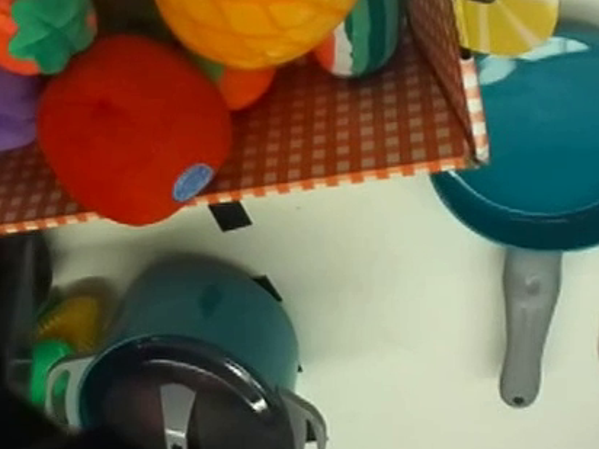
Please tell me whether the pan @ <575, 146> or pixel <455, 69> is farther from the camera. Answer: pan @ <575, 146>
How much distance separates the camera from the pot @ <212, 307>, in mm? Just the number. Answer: 557
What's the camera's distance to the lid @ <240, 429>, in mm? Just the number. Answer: 548
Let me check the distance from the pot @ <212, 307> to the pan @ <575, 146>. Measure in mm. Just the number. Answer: 194
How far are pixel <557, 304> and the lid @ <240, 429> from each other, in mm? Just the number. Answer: 185
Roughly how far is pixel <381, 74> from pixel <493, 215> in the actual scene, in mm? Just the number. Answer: 102
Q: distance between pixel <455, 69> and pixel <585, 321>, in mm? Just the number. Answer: 212
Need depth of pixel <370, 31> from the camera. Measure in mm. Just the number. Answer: 482
